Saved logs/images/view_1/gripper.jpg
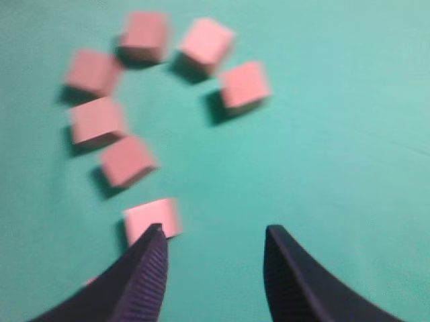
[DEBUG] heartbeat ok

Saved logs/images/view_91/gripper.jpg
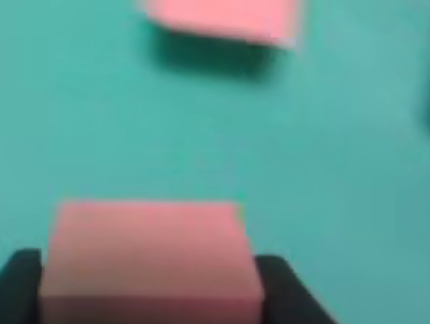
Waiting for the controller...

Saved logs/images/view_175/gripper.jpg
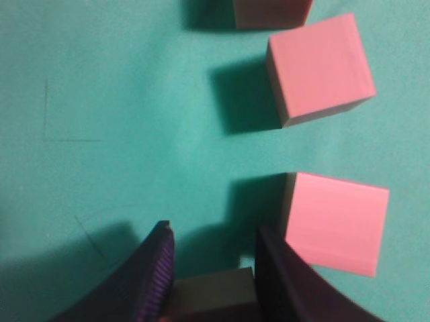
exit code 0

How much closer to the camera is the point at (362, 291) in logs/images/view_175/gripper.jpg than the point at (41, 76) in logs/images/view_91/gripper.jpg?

7 cm

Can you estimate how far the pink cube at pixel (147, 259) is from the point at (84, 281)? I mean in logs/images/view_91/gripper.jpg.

1 cm

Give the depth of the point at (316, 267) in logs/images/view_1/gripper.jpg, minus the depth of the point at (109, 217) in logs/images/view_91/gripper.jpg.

-3 cm

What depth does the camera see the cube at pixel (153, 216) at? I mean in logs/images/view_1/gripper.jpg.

25 cm

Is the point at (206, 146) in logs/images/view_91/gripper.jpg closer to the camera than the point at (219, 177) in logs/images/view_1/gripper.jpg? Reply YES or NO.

YES

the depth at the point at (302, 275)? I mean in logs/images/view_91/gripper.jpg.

21 cm

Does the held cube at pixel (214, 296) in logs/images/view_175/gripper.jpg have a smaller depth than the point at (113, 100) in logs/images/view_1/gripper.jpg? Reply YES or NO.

YES

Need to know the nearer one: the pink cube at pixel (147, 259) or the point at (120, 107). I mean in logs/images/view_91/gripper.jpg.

the pink cube at pixel (147, 259)

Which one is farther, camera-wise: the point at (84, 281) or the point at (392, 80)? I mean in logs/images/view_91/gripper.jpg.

the point at (392, 80)

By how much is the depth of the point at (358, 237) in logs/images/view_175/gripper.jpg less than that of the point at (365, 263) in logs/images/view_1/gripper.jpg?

14 cm

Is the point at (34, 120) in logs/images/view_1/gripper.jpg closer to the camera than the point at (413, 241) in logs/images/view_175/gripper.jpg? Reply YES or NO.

NO

